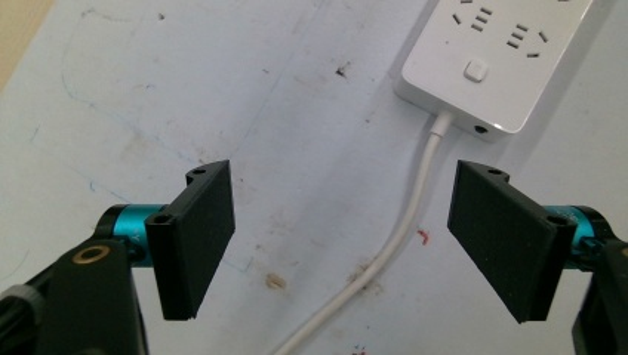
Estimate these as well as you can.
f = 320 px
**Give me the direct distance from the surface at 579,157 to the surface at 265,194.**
roughly 22.6 cm

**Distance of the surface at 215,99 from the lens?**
25.2 cm, roughly.

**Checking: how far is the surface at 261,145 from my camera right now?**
About 24.6 cm.

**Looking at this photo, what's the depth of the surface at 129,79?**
The depth is 26.1 cm.

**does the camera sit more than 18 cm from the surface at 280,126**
yes

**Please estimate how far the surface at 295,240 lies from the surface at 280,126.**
Best guess: 8.7 cm.

